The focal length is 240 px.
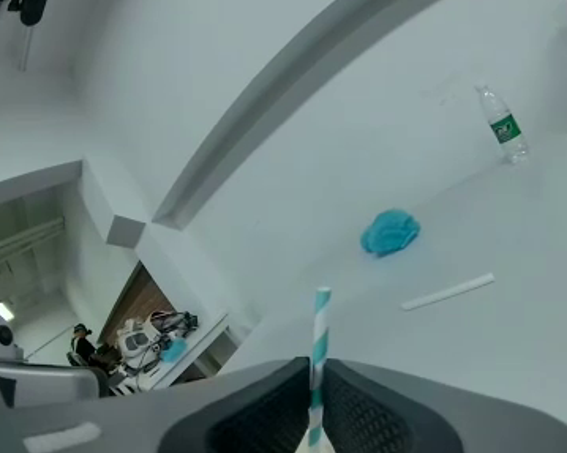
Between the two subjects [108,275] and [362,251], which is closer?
[362,251]

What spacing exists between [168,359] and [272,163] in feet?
3.301

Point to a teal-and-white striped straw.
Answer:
[321,330]

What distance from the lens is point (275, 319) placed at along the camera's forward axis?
2.102 ft

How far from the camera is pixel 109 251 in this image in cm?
207.7

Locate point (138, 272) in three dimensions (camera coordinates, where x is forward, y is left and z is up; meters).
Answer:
(2.092, 1.373, -0.406)

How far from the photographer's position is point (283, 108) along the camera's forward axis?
0.973 metres

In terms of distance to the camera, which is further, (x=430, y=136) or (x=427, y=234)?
(x=430, y=136)

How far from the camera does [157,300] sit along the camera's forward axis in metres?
2.136

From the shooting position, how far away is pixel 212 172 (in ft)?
4.126

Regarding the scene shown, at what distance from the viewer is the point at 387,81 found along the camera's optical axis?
29.68 inches

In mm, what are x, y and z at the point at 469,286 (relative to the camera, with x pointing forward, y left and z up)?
(227, -222, -70)

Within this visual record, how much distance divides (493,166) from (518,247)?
1.671 ft

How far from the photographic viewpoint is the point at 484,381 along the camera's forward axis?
0.394ft

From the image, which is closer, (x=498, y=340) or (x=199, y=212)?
(x=498, y=340)

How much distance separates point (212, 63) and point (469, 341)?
1189mm

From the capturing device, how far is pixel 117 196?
1.365 metres

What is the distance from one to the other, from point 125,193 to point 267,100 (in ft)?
3.476
